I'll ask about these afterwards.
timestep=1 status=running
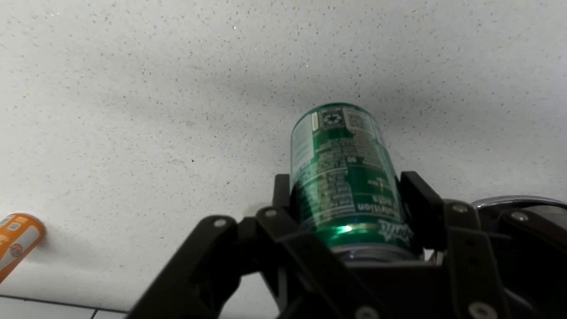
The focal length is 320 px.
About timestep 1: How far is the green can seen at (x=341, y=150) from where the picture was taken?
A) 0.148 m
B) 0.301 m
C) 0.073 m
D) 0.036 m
A
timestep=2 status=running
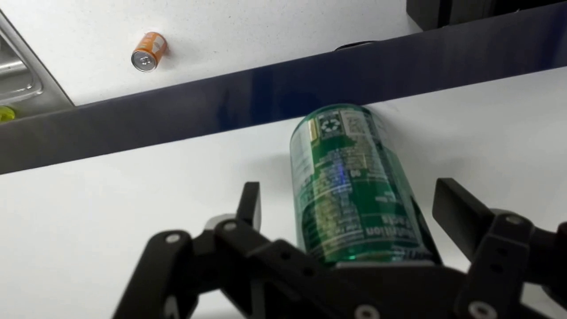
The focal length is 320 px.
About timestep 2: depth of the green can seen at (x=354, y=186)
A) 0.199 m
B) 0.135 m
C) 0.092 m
B
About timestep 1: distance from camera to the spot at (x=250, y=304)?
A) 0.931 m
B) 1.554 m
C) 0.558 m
C
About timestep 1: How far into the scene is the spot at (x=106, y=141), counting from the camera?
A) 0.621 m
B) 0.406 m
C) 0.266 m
B
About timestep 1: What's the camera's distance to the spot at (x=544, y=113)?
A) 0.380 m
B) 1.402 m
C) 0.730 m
A
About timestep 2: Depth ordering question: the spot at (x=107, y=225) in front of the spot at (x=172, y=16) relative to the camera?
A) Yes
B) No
A
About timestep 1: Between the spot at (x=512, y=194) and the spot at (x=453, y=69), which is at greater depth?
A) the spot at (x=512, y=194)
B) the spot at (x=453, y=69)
A
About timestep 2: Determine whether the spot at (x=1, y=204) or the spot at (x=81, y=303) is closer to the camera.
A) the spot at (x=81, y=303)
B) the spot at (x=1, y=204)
B
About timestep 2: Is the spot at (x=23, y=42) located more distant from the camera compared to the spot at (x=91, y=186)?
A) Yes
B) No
A
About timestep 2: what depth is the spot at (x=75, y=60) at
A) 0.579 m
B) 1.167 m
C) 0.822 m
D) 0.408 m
C
